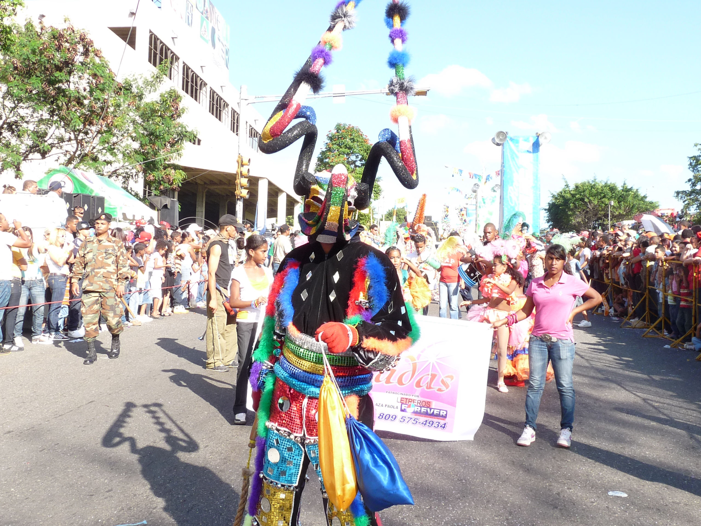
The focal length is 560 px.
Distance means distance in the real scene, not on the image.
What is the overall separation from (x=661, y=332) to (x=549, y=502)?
8.71 metres

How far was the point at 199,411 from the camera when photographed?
19.4 ft

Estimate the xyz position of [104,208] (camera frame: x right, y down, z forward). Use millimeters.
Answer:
(-5906, -1303, 13367)

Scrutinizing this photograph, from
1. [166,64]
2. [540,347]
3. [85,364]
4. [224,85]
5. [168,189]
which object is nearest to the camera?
[540,347]

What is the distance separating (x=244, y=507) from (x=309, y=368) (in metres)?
0.89

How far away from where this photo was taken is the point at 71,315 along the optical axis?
9.92 meters

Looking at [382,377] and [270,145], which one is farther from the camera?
[382,377]

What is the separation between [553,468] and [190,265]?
11348 mm

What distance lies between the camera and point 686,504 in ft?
13.2

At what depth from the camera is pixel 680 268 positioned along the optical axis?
34.1ft

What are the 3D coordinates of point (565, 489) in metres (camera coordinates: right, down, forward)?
(1.63, 1.72, 4.23)

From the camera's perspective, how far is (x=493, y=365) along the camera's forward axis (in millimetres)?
8586

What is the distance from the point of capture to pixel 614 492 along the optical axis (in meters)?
4.20

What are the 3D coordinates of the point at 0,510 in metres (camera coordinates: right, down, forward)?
(-2.29, 1.62, 3.64)

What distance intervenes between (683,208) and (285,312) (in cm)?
5133

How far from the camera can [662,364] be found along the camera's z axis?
28.6 ft

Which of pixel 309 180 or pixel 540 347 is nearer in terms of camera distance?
pixel 309 180

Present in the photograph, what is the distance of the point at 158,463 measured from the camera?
14.7ft

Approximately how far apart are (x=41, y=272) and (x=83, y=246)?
156 cm

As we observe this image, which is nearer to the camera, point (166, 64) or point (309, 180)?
point (309, 180)

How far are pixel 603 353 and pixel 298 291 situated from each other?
8.34m

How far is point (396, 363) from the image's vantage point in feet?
8.63

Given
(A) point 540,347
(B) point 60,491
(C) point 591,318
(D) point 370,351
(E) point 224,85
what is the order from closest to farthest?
1. (D) point 370,351
2. (B) point 60,491
3. (A) point 540,347
4. (C) point 591,318
5. (E) point 224,85
